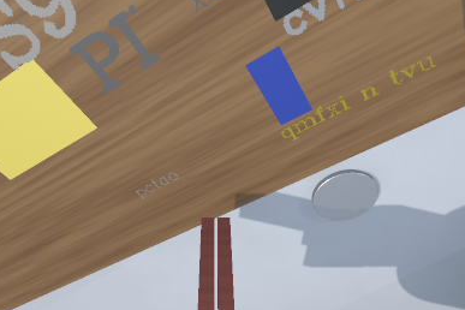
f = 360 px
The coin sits 4.4 cm from the gripper's fingertips.
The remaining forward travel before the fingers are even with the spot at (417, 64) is 1.4 cm.
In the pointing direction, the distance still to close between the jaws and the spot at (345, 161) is 1.5 cm.
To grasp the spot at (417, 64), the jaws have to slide right.
